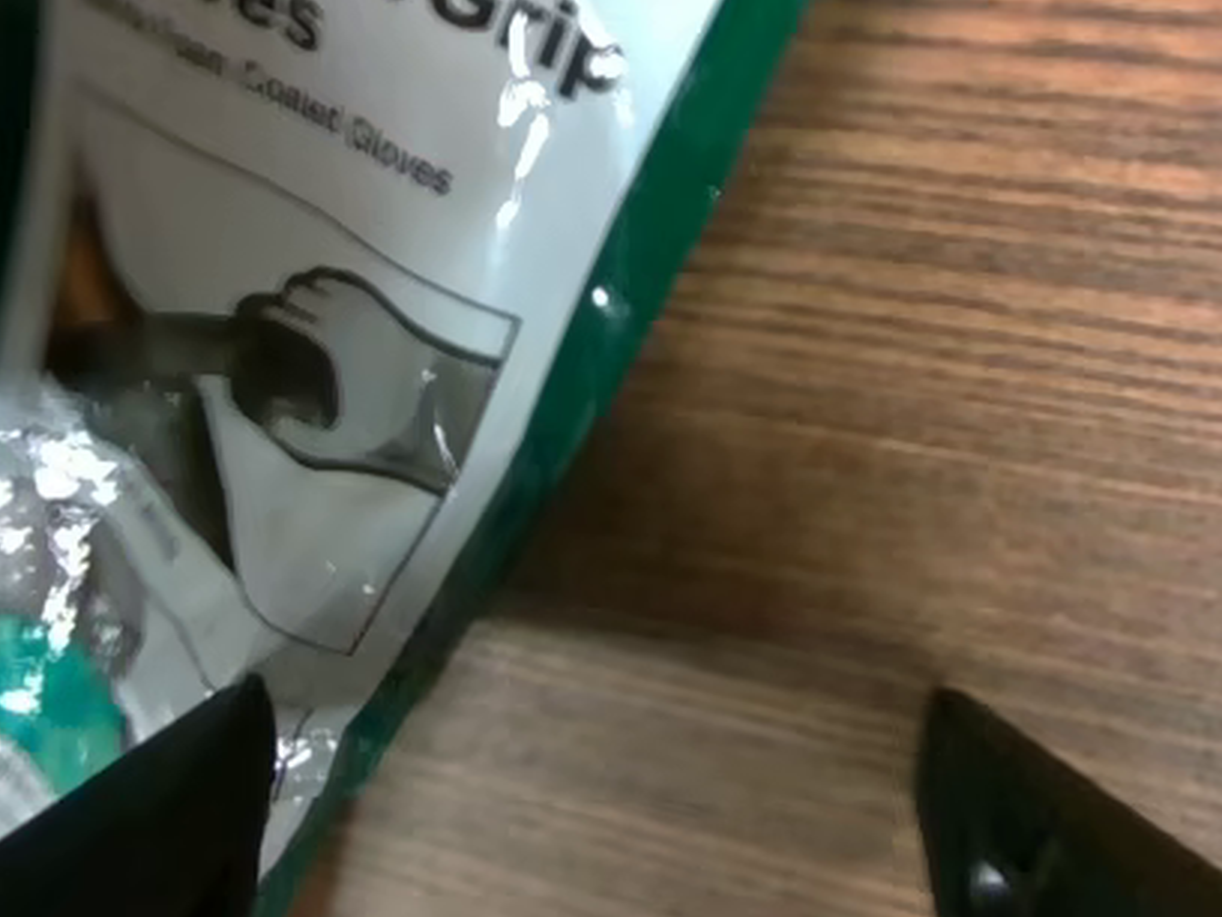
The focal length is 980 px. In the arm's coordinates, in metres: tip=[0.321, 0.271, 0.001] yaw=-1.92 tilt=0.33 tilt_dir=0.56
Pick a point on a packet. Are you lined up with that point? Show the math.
Packet: pixel (354, 106)
Going straight down, the gripper lands at: (622, 675)
Offset right in the picture: about -0.023 m
Offset up in the picture: about 0.060 m
Picture right, in the arm's axes = (cos(yaw), sin(yaw)) = (cos(-1.92), sin(-1.92)) = (-0.342, -0.940)
Picture up, in the arm's axes = (-sin(yaw), cos(yaw)) = (0.940, -0.342)
Move = offset right * picture right + offset up * picture up = -0.023 * (-0.342, -0.940) + 0.060 * (0.940, -0.342) = (0.064, 0.001) m
New position = tip + move = (0.321, 0.271) + (0.064, 0.001) = (0.385, 0.272) m
Distance to move = sqrt(0.064^2 + 0.001^2) = 0.064 m
Lined up (within 0.02 m)? 0.064 >= 0.02, so no
